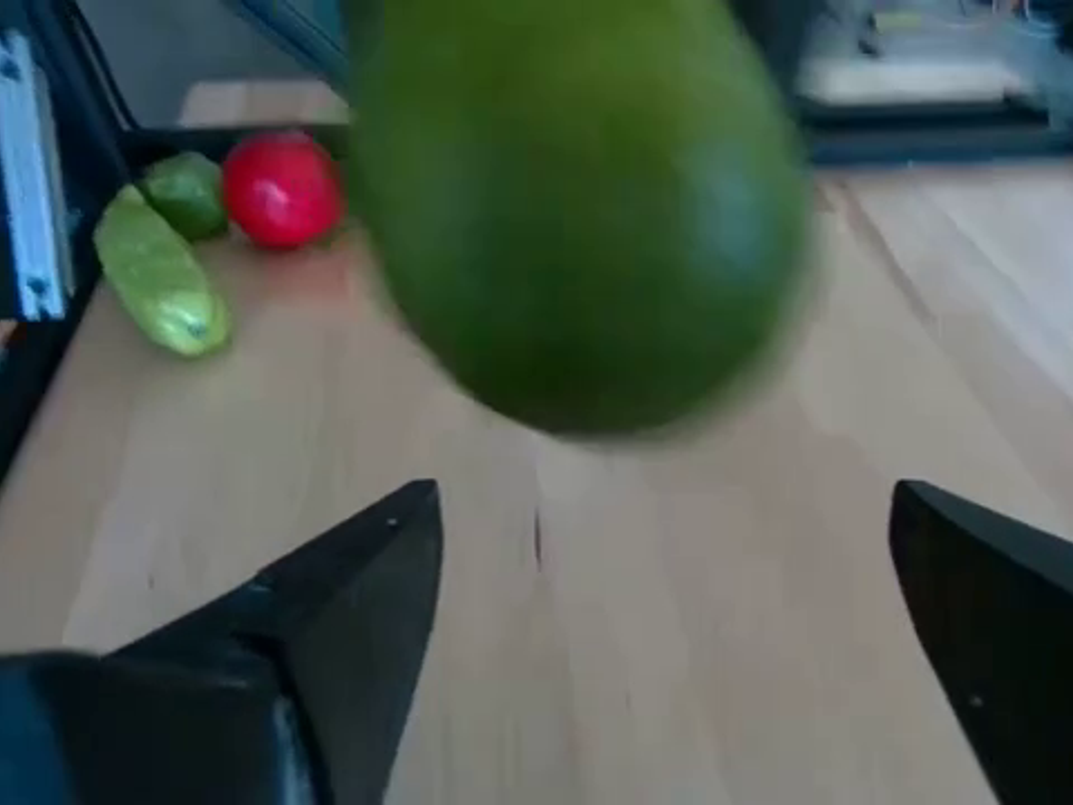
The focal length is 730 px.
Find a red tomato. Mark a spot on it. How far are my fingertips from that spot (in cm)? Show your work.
Where the fingertips would meet: pixel (667, 527), depth ≈ 10.9 cm
Red tomato: pixel (282, 202), depth ≈ 42.5 cm
Forward = object depth - fingertip depth = 42.5 - 10.9 = 31.6 cm
Right of the fingertips ≈ -19.5 cm
Down from the fingertips ≈ -13.7 cm
Total distance = √(forward² + right² + down²) = √(31.6² + (-19.5)² + (-13.7)²) = 39.6 cm
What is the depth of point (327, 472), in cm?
33.4
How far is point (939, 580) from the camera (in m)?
0.092
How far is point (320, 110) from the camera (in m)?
0.571
